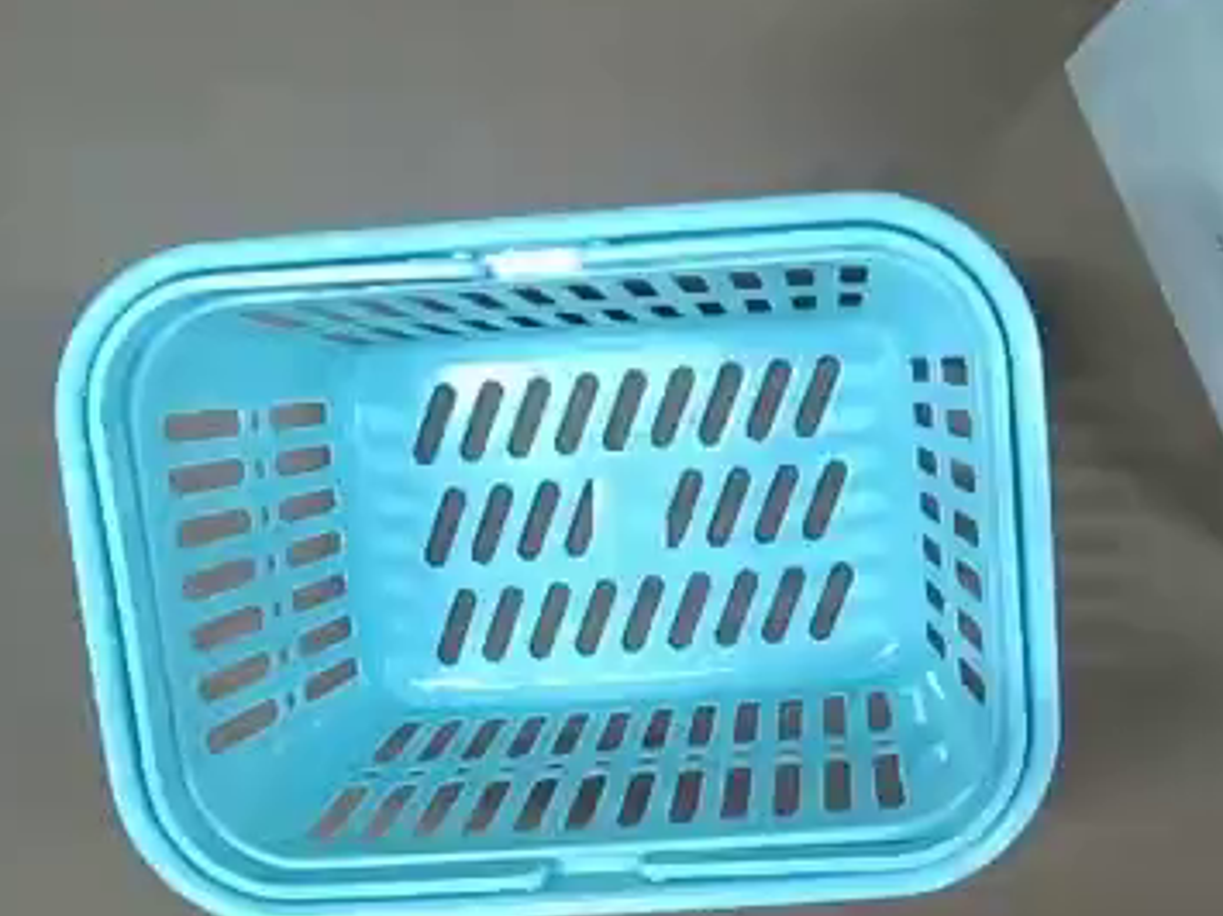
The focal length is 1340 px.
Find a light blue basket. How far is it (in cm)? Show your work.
Location: (549, 242)
Opposite edges: (81, 605), (1053, 531)
Span in the image = sqrt((1053 - 81)**2 + (605 - 531)**2) = 975 px
Physical span ~ 32.2 cm
Depth = focal length * physical span / span in the image = 1340 * 32.2 / 975 = 44.3 cm
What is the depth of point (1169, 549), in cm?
61.3
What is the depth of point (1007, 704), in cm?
44.7
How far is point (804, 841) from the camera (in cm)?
46.2
